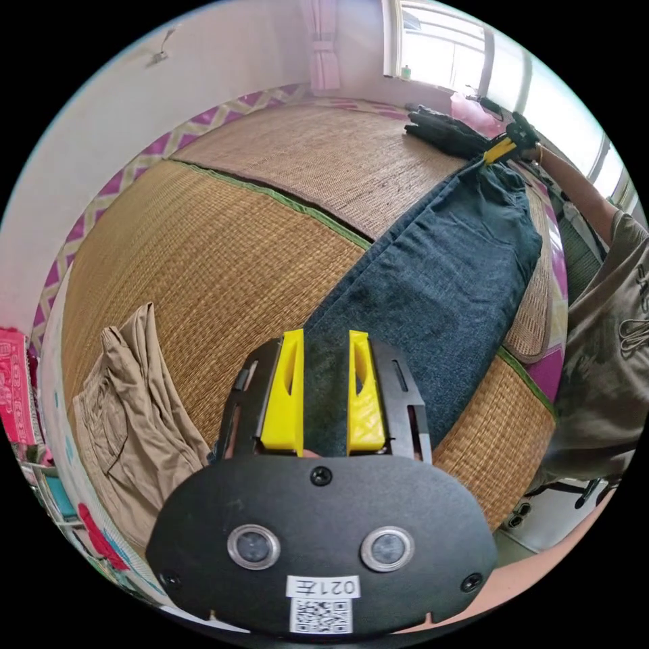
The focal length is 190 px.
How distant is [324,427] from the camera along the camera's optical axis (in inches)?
11.25

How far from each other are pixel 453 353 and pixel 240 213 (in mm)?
634

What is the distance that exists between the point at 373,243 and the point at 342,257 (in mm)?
87

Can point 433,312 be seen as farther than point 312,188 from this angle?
No

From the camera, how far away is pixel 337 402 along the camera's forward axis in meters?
0.297

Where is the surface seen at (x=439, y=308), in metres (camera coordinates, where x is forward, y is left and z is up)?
(0.344, -0.224, 0.042)

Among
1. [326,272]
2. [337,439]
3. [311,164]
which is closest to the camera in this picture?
[337,439]

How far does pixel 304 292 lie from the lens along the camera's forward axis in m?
0.363

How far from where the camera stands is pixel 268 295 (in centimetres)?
36.5

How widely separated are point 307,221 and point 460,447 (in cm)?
59.1

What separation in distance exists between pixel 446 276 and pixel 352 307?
0.241 meters

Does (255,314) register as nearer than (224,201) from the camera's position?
Yes

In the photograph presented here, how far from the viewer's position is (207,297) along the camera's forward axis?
37.6cm

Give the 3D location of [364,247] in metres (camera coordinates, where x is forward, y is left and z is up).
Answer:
(0.398, -0.081, 0.184)

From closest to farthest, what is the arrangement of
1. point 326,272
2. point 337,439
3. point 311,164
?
point 337,439
point 326,272
point 311,164

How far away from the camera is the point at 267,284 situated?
372 millimetres

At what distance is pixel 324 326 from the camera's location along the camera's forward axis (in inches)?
13.27

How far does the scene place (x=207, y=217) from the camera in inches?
18.64

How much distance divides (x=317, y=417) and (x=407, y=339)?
20.5cm

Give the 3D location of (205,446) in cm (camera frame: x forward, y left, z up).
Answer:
(27.6, 23.0, -21.9)

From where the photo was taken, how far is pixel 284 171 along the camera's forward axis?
1.809 feet

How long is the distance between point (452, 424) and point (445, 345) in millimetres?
146

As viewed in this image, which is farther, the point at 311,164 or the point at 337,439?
the point at 311,164
